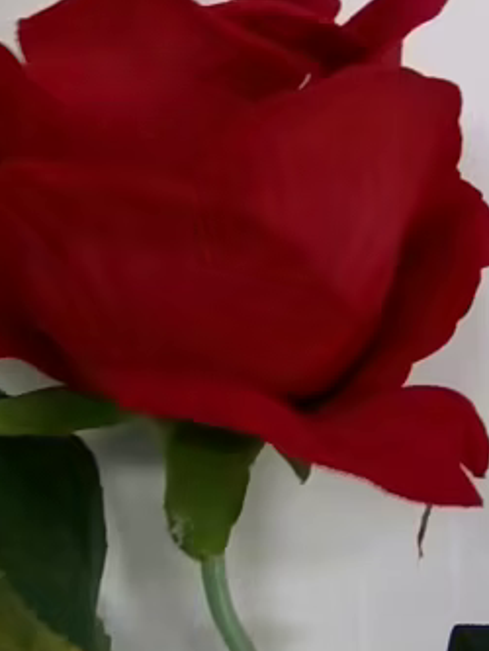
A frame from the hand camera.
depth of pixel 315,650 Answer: Approx. 15.3 centimeters.
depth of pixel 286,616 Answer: Approx. 15.2 centimeters.
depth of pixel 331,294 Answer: Approx. 9.3 centimeters.
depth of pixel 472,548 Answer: Approx. 15.7 centimeters.
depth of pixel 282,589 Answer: Approx. 15.2 centimeters.
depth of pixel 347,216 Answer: Approx. 9.1 centimeters.
